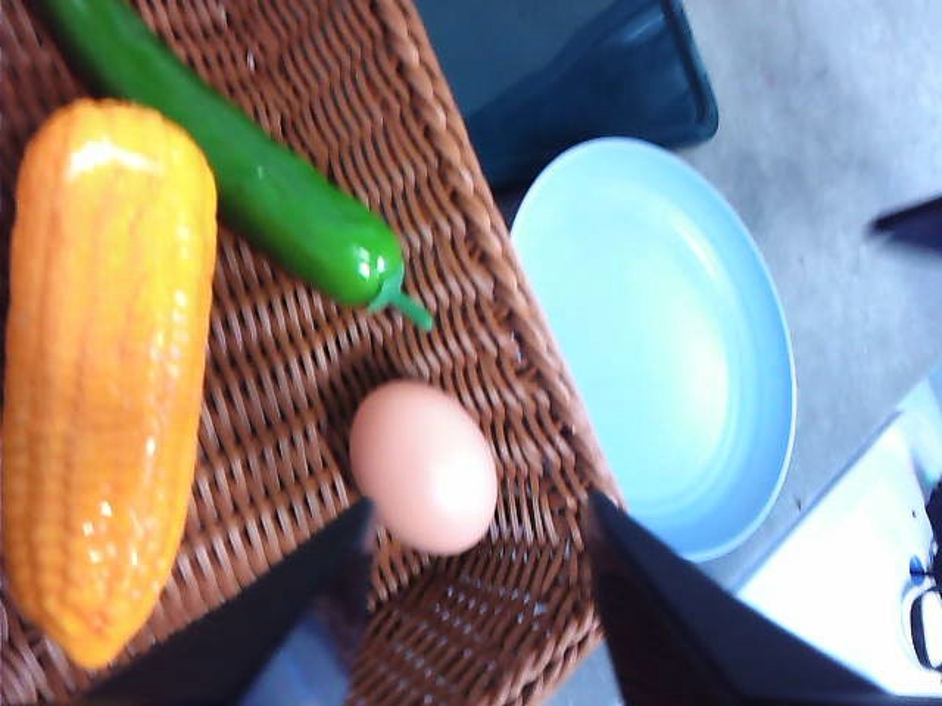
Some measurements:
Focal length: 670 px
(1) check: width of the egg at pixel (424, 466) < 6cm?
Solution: yes
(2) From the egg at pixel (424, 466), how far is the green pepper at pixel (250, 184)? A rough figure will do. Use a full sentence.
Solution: As the crow flies, the egg at pixel (424, 466) to the green pepper at pixel (250, 184) is 10cm.
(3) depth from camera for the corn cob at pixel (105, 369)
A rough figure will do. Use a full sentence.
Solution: Along the camera's viewing axis, the corn cob at pixel (105, 369) is 16cm out.
